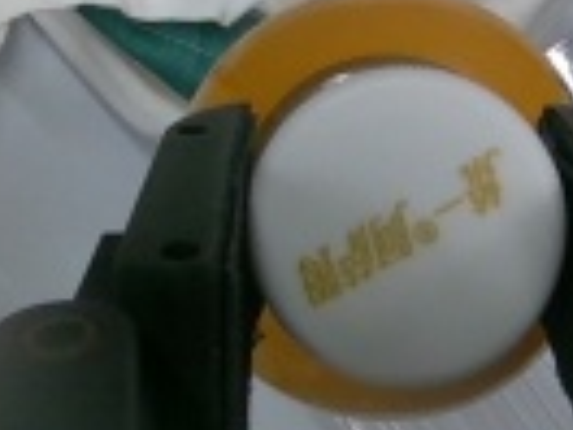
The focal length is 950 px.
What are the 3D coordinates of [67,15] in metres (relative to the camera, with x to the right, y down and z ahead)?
(-0.072, -0.066, 0.309)

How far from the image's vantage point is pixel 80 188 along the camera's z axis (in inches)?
14.58

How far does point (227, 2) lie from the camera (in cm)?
27.5

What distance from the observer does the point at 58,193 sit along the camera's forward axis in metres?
0.37

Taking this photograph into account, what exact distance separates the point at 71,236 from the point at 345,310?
29.7 cm

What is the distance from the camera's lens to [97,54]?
1.018ft

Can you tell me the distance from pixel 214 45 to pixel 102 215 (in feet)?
0.38

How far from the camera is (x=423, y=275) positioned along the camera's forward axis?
88mm

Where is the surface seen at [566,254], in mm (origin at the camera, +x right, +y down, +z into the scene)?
(27, 4, 92)

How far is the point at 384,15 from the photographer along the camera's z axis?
0.12m

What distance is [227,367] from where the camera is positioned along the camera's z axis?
7.8 cm

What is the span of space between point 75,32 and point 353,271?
0.25 metres

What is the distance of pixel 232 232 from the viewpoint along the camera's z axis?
84mm

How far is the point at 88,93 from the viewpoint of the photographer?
0.37 metres

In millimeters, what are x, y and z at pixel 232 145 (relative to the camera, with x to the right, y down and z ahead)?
(-5, -7, 96)
